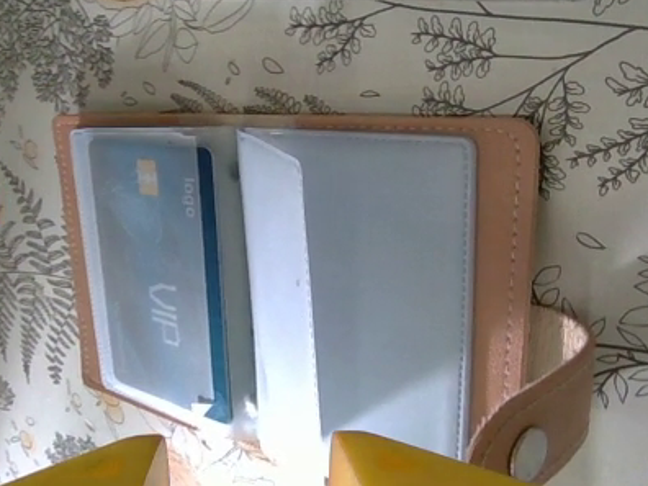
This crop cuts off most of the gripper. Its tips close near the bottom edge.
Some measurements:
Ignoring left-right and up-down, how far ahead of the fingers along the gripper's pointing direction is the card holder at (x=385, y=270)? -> Approx. 6.2 centimeters.
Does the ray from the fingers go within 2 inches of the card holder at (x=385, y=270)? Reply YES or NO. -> YES
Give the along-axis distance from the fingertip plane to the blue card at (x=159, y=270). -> It's 10.4 centimeters.
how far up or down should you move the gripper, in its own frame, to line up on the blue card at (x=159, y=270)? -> You'd move 2.7 centimeters down.
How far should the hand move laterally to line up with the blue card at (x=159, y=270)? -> It's 2.6 centimeters to the left.
